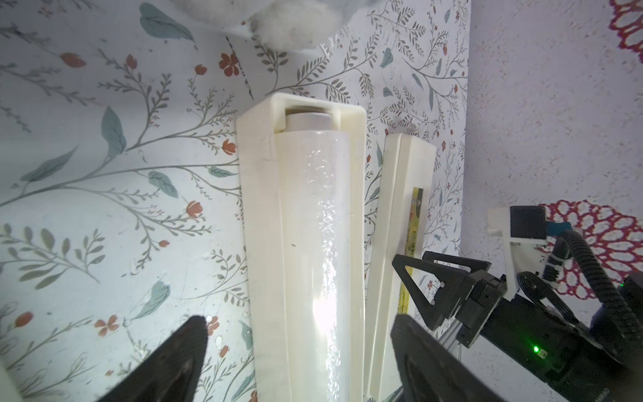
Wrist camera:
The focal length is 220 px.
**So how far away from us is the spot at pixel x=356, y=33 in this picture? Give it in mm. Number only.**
246

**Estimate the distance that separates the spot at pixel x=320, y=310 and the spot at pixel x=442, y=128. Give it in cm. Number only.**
37.1

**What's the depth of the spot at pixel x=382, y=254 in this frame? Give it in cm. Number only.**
30.9

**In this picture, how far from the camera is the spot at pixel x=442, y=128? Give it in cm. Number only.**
39.0

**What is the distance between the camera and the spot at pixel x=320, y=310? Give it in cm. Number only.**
16.7

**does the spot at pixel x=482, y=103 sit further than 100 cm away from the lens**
Nope

